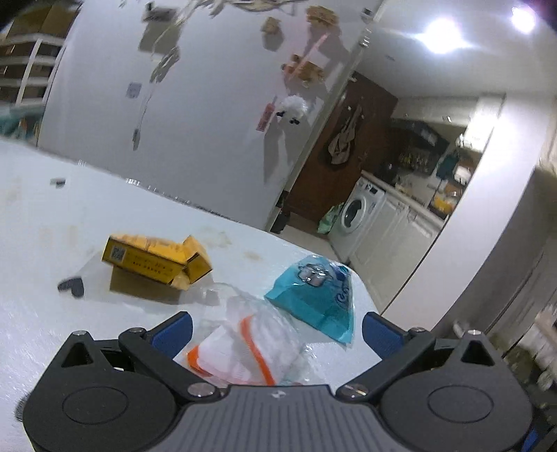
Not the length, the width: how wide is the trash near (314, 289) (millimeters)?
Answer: Approximately 92 millimeters
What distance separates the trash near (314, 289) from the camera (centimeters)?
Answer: Approximately 28.1 centimeters
